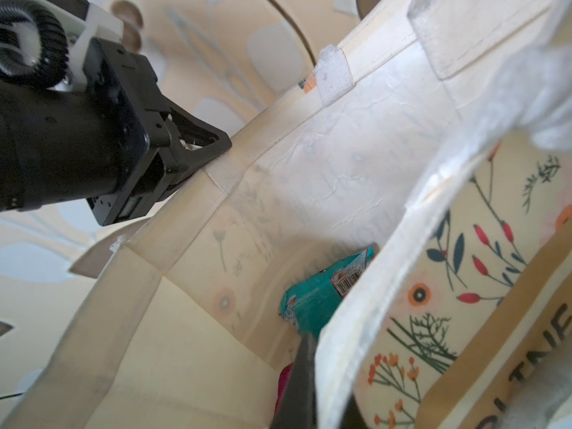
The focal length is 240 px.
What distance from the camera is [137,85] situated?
0.149 metres

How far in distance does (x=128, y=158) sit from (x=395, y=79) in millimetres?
168

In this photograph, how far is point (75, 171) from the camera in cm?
14.2

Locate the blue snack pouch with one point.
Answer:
(318,296)

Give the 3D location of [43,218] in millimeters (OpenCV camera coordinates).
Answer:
(-246, 3, 284)

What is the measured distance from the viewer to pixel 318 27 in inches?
10.40

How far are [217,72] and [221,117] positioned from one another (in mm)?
41

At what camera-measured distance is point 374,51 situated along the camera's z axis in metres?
0.145

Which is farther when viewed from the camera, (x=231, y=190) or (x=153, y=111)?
(x=231, y=190)

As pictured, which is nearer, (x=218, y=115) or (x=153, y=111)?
(x=153, y=111)

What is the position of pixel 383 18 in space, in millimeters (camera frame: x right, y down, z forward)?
(58, -108, 132)

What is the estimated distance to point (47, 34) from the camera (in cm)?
13.7

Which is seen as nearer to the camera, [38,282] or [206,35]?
[206,35]

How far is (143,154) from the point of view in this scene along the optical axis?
14.2 centimetres

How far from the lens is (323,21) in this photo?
263 millimetres

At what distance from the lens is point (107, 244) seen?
31.2 cm

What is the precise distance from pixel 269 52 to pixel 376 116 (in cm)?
15.8

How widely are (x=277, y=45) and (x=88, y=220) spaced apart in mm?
273
